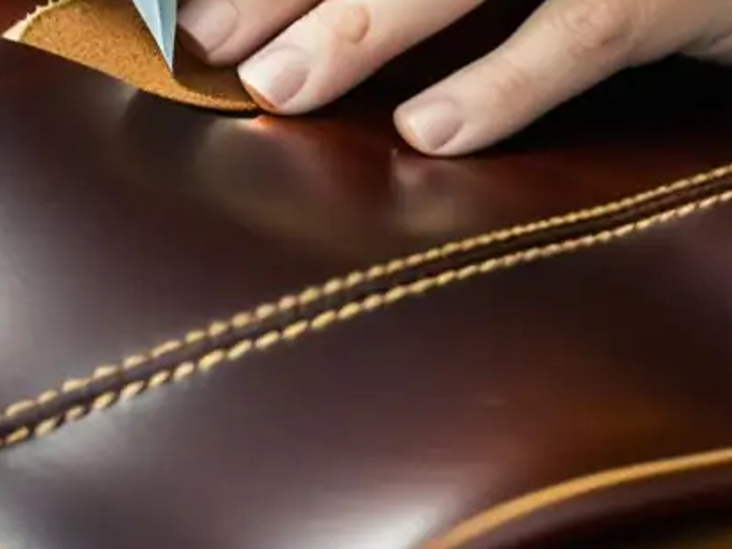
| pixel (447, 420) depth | 62 centimetres |
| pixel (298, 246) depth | 66 centimetres |
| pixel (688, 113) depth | 74 centimetres |
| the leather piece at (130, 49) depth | 75 centimetres |
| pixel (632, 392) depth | 63 centimetres |
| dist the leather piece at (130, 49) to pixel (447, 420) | 15 centimetres |
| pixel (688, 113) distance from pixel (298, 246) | 12 centimetres |
